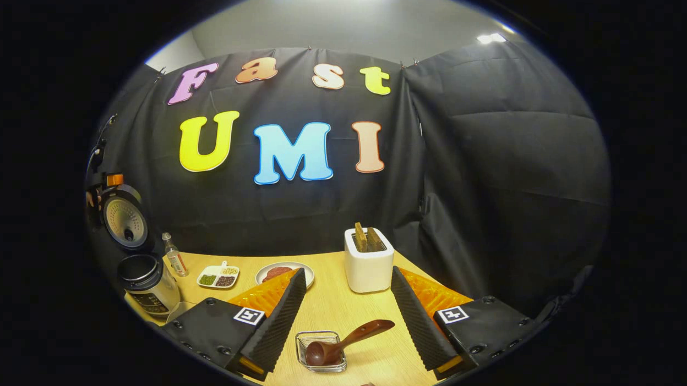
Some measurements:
[request] How far off is pixel column 497, row 198 from whoever took this picture?
[reply] 514mm.
[request] What's the distance to pixel column 326, row 231 from the camera position?
[reply] 841mm.
[request] Point to a wooden table, then give the depth in millimeters.
[reply] column 330, row 309, 364mm
[request] Report the depth value at the white holder.
[reply] 404mm.
